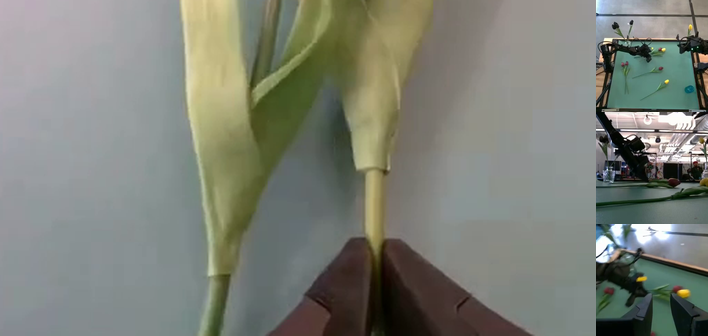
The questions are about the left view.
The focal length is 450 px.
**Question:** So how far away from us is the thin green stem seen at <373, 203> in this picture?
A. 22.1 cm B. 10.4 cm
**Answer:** B

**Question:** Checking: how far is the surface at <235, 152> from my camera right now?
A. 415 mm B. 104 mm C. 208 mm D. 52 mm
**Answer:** B

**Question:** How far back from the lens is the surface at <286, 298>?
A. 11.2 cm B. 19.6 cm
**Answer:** A

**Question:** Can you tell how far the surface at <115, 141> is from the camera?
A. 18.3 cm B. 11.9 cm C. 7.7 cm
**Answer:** B

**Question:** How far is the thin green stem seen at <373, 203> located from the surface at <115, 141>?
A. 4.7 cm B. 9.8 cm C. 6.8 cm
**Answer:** C

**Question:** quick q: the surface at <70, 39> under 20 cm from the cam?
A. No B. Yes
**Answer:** B

